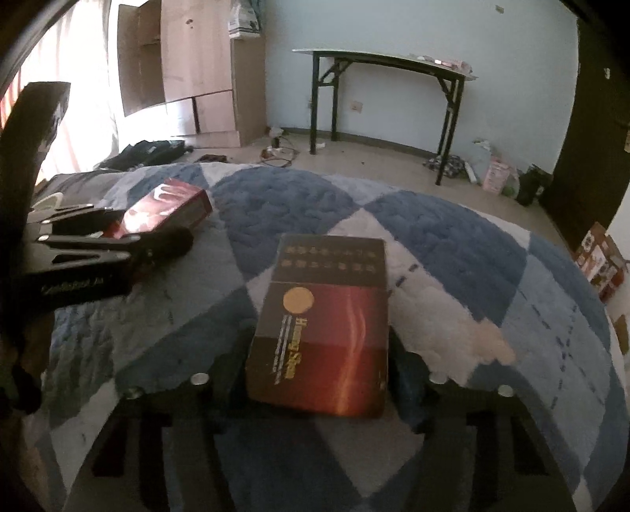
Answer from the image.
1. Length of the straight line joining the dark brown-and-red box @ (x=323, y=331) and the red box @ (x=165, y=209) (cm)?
15.7 centimeters
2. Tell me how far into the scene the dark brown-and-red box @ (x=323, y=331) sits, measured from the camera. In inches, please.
3.9 inches
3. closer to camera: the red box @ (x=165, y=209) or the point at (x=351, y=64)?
the red box @ (x=165, y=209)
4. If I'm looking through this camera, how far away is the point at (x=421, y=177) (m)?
1.473 meters
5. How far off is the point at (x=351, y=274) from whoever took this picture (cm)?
11.5 centimeters
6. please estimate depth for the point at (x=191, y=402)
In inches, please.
2.6 inches
